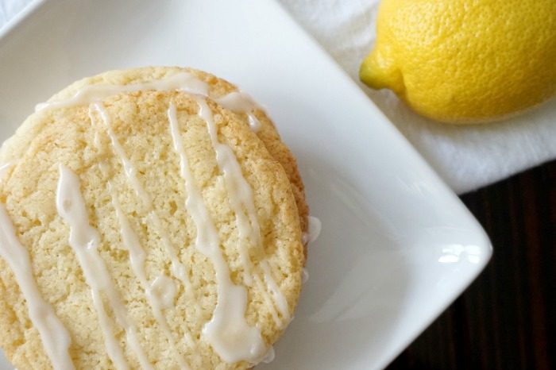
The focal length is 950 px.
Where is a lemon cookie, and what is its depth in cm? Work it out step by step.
Location: (210, 90)
Edges: (83, 79), (295, 162)
Size in the image = sqrt((295 - 83)^2 + (162 - 79)^2) = 228 px
Physical size: about 5.7 cm
Depth = focal length * physical size / size in the image = 950 * 5.7 / 228 = 23.8 cm
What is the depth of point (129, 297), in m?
0.22
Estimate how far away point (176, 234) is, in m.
0.22
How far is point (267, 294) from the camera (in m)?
0.22
